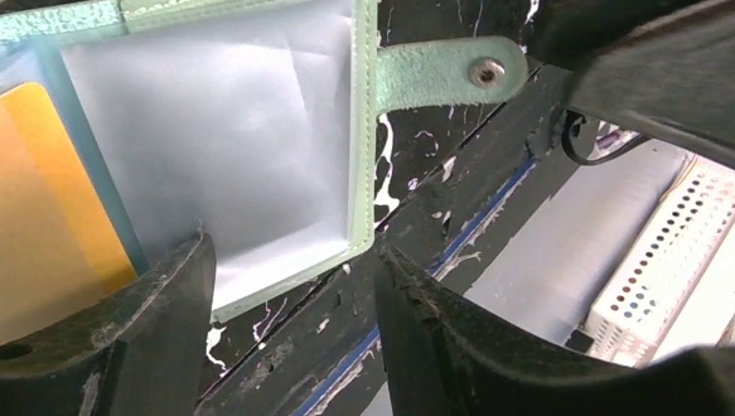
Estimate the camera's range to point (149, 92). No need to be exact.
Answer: 12cm
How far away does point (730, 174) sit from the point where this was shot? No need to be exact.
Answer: 81cm
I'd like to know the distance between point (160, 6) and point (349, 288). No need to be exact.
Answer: 16cm
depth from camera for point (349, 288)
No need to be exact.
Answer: 25cm
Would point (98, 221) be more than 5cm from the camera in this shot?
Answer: Yes
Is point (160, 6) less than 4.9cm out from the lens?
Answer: No
